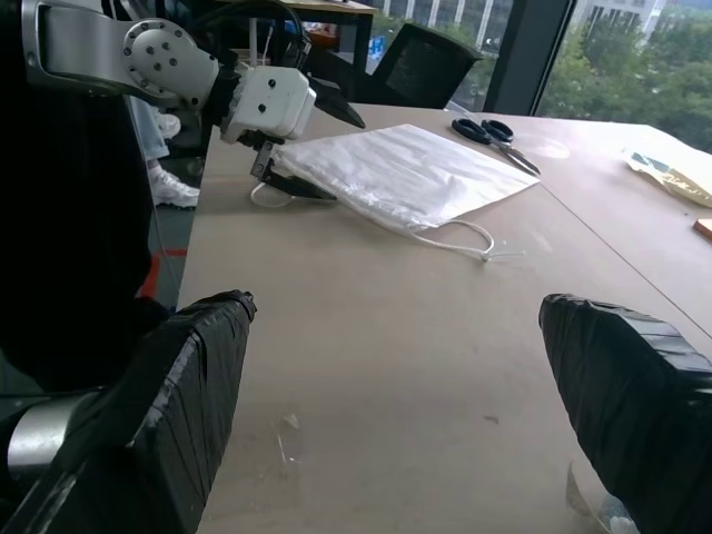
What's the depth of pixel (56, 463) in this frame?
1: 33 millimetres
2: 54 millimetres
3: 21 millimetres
2: 54 millimetres

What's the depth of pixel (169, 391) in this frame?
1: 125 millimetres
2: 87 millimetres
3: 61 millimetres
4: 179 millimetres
3: 61 millimetres

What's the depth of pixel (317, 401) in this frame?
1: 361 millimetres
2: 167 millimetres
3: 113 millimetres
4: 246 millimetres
4: 246 millimetres

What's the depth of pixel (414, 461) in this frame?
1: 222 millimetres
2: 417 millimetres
1: 222 millimetres

